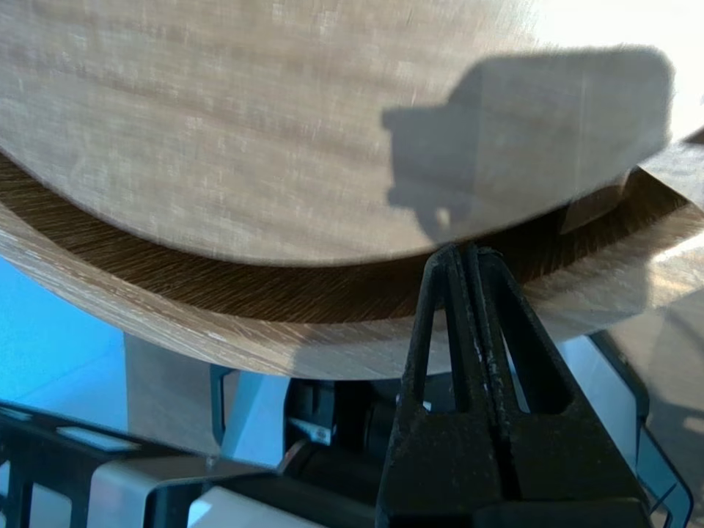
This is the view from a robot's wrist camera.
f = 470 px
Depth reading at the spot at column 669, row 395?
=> 25.7 in.
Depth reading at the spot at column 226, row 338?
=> 6.2 in.
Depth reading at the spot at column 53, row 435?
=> 15.2 in.
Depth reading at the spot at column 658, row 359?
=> 25.5 in.
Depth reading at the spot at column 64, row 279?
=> 6.8 in.
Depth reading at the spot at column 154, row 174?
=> 6.2 in.
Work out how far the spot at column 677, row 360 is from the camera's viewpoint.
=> 25.1 in.
